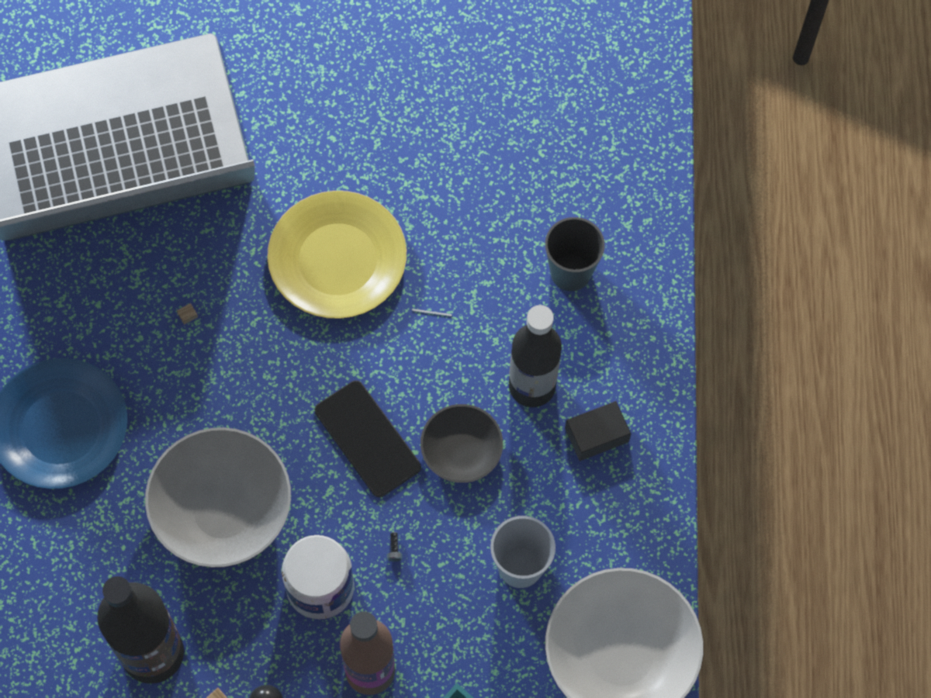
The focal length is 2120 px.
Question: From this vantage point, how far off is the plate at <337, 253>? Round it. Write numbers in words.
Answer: two hundred seventy-three centimetres

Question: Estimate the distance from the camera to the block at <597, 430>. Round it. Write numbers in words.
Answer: two hundred sixty-one centimetres

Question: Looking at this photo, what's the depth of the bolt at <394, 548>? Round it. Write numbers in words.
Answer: two hundred fifty-eight centimetres

